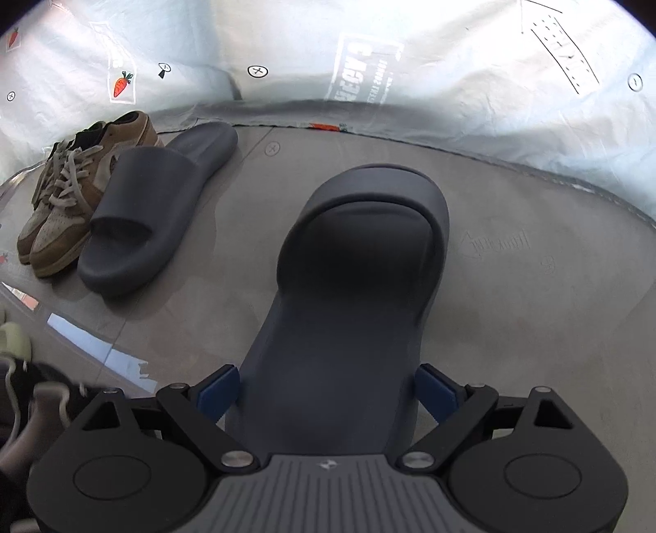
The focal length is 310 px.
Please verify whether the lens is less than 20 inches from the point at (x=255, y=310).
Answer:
Yes
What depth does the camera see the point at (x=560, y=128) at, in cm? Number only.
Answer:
26.9
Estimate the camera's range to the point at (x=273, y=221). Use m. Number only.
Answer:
0.318
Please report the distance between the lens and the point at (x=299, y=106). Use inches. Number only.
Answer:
15.4
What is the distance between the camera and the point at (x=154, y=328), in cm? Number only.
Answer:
25.5
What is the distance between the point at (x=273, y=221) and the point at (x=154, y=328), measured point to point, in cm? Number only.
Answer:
16.3
